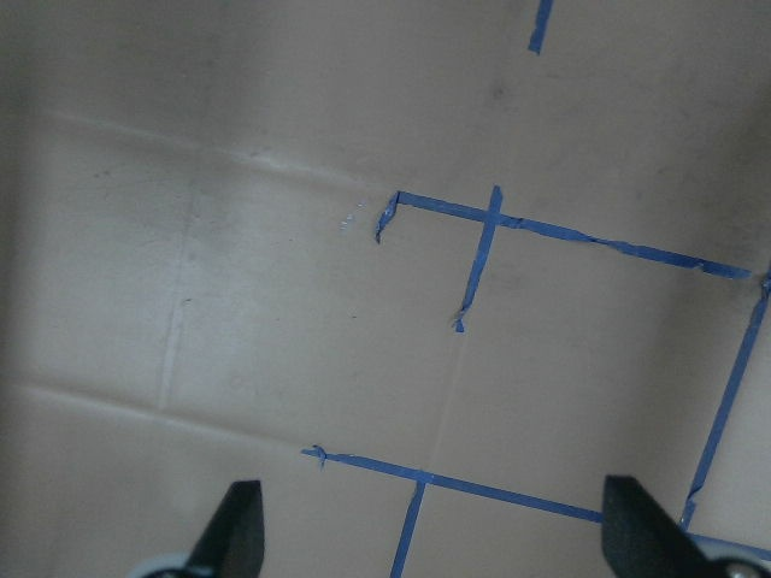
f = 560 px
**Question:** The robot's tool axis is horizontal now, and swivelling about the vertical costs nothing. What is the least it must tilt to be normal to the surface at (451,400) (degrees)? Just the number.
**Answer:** 90

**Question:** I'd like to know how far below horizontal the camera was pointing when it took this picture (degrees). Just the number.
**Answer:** 80

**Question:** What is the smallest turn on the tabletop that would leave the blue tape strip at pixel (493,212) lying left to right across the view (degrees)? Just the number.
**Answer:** 75

